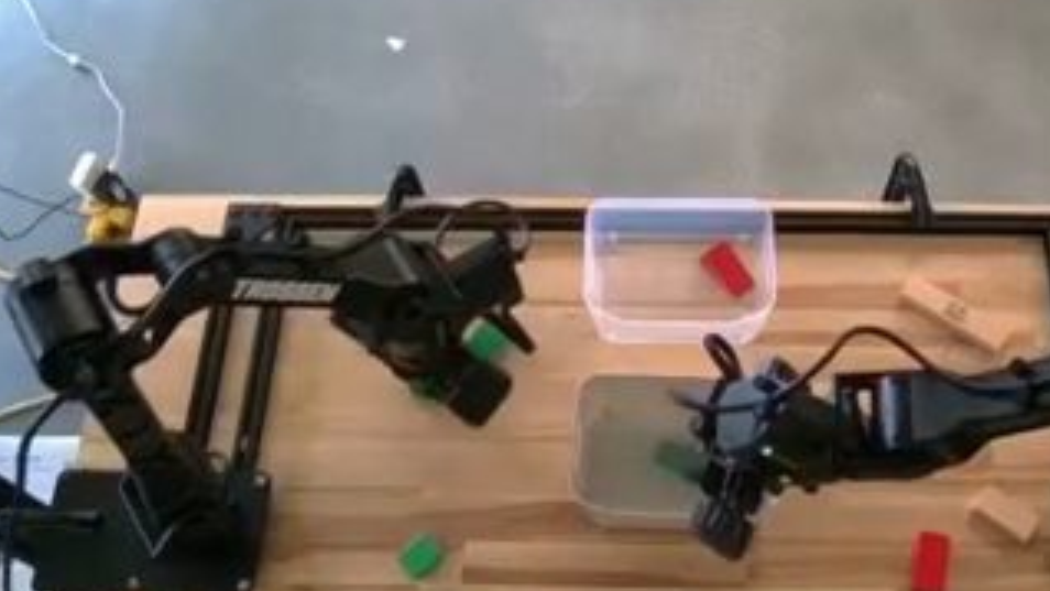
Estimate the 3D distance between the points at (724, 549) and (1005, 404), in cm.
26.4
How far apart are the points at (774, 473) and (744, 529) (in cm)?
5.4
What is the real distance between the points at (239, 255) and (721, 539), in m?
0.431
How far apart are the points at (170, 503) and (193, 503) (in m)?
0.023
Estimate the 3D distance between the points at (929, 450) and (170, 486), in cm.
62.4
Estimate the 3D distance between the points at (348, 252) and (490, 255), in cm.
13.6
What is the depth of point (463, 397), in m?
1.019
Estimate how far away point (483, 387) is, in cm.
102.4
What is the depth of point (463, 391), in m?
1.021
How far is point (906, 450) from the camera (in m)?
0.763
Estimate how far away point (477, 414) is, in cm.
101.7
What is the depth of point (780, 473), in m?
0.866
